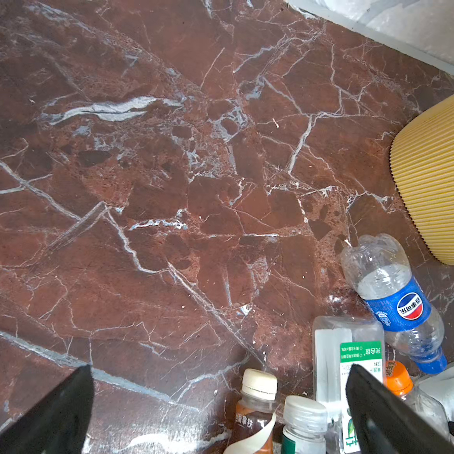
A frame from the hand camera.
Which side of the marble at x=118, y=170 is the inner side, facing the brown tea bottle at x=248, y=451, in the image, left or right?
=> right
If this photo were mirrored horizontally, which would appear on the right, the marble at x=118, y=170 or the brown tea bottle at x=248, y=451?
=> the marble
